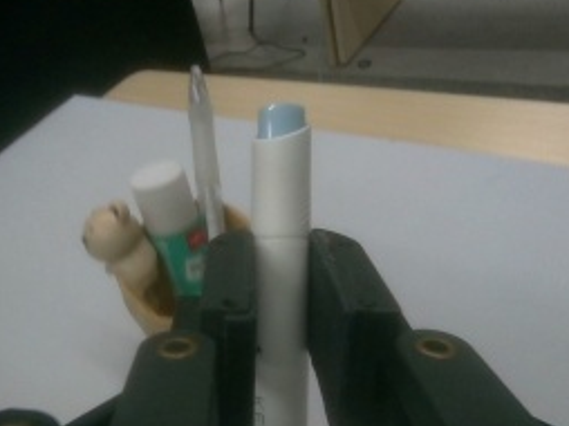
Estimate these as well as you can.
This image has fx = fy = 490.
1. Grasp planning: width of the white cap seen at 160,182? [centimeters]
~2.3 cm
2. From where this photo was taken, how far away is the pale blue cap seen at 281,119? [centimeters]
~8.3 cm
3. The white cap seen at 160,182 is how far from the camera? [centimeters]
~21.3 cm
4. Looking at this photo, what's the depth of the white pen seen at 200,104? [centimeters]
~22.2 cm
